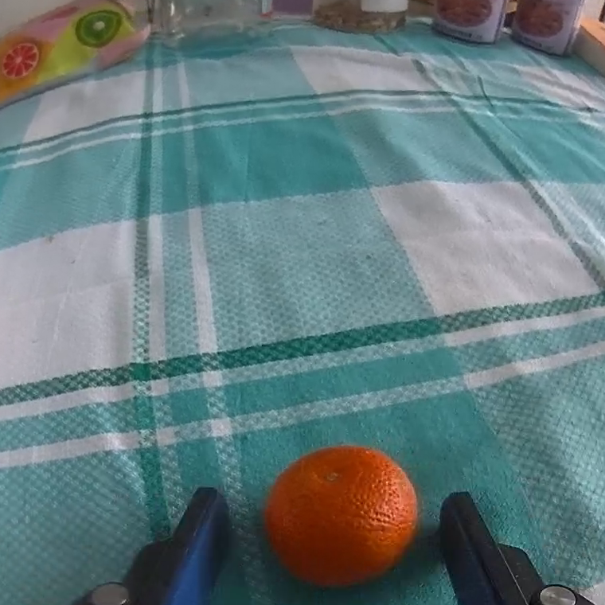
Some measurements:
**1 cm of clearance, enough for the mandarin?**
no

**For the log: distance between the fruit-print packet at (x=60, y=44) and the teal-and-white checked counter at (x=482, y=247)? Answer in a sentence.**
The vector from the fruit-print packet to the teal-and-white checked counter has a length of 31.1 cm.

